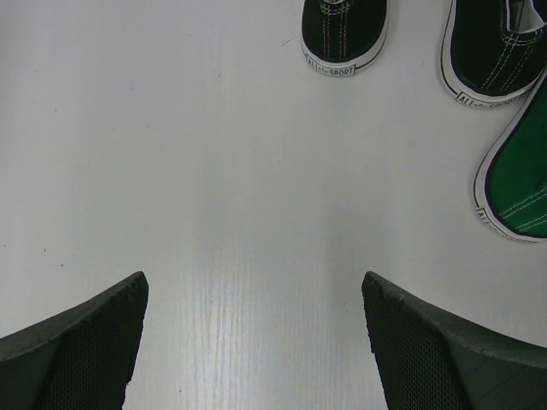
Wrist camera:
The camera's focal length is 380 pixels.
If the camera pans right, will the green shoe drift toward the middle of the frame?
1) yes 2) no
1) yes
The green shoe would fall on which page of a book spread, left or right, if the image is printed as-is?
1) left 2) right
2) right
